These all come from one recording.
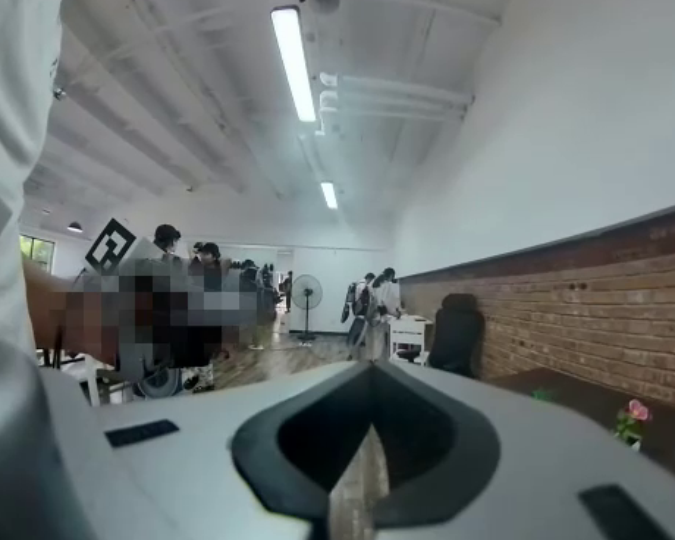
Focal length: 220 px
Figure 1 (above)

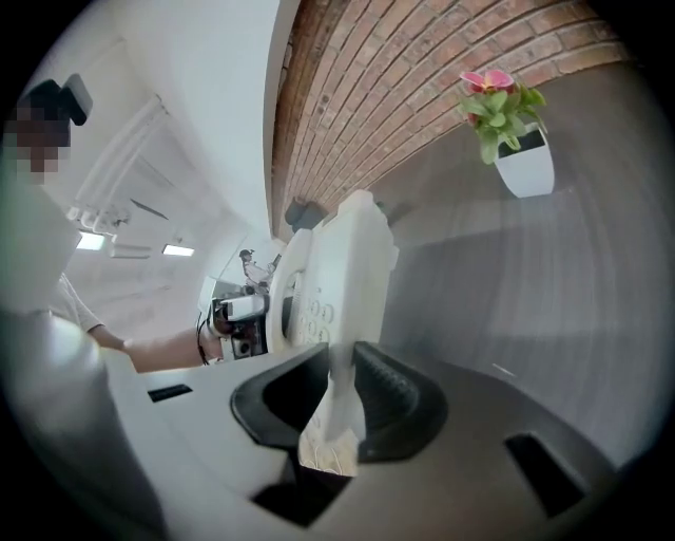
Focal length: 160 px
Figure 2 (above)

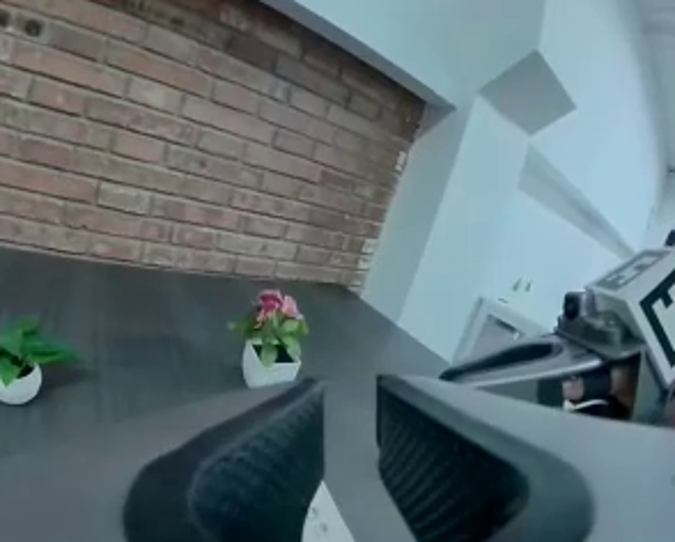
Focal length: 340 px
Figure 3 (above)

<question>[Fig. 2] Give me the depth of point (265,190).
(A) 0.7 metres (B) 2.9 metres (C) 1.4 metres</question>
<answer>C</answer>
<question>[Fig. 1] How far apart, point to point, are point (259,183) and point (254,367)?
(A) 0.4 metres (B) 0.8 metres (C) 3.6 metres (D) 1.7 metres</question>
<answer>C</answer>
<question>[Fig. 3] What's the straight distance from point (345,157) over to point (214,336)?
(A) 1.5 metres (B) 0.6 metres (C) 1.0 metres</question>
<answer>B</answer>
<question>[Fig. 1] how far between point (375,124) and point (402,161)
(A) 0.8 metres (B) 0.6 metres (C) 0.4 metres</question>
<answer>A</answer>
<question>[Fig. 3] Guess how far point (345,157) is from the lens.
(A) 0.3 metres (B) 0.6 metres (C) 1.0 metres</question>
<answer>C</answer>
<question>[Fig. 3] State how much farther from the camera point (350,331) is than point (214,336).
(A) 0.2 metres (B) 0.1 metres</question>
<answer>A</answer>
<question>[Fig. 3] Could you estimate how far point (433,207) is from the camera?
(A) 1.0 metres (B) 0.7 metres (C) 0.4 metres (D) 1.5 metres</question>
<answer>A</answer>
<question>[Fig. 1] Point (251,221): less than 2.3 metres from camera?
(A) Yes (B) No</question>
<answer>B</answer>
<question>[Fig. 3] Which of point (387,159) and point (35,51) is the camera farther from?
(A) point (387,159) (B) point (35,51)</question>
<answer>A</answer>
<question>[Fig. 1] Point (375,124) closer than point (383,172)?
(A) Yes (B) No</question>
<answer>A</answer>
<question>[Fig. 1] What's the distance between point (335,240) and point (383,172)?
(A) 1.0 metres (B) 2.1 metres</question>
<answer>B</answer>
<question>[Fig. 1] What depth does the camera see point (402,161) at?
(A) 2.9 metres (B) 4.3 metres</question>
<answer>A</answer>
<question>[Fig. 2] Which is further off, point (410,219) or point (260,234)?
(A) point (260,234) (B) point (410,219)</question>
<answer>A</answer>
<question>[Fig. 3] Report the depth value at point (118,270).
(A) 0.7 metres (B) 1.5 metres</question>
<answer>A</answer>
